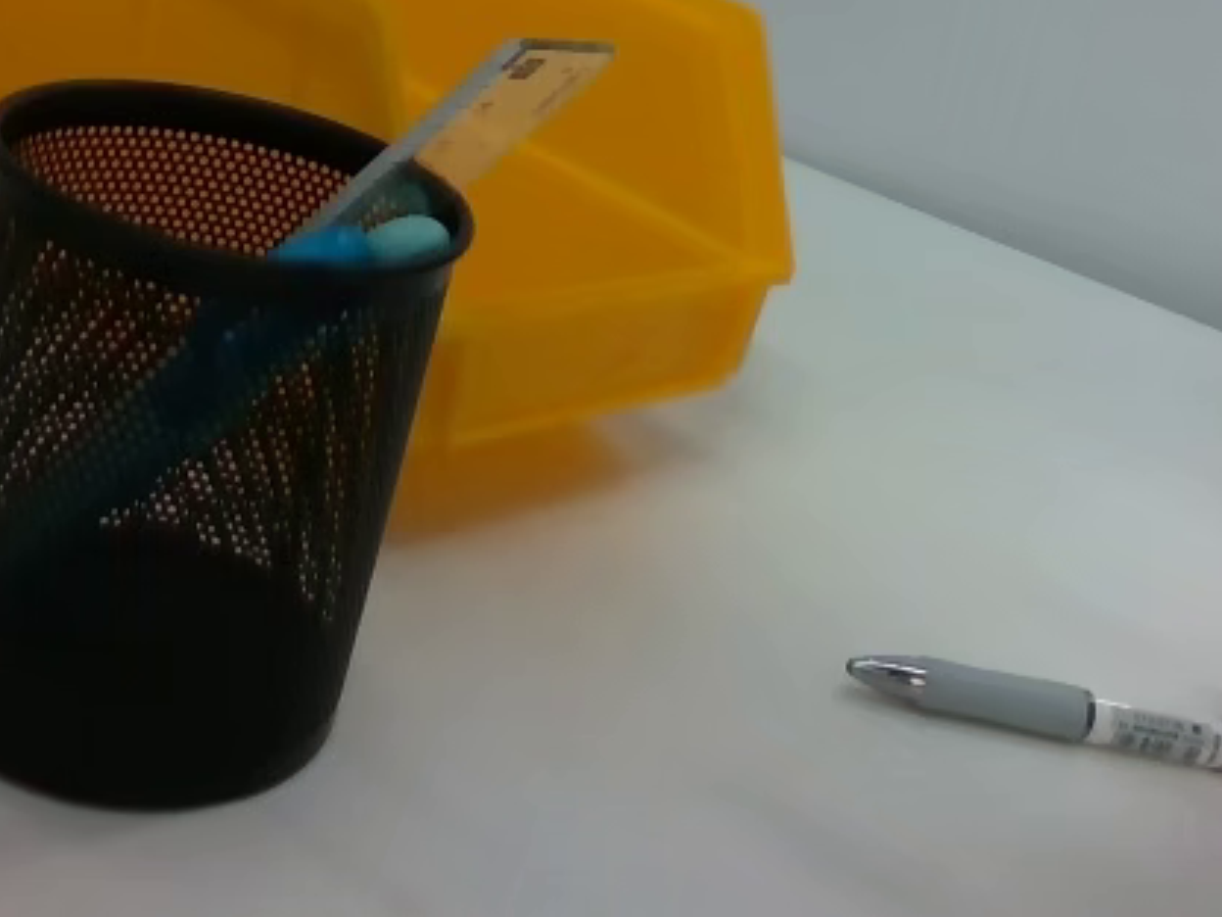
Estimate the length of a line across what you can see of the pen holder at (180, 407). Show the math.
Real span ≈ 13.0 cm
Edge pixels: (136, 806), (240, 97)
Span in the image = √((240 - 136)² + (806 - 97)²) = 717 px
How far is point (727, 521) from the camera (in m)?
0.468
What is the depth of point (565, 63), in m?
0.270
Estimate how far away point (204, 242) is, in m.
0.346
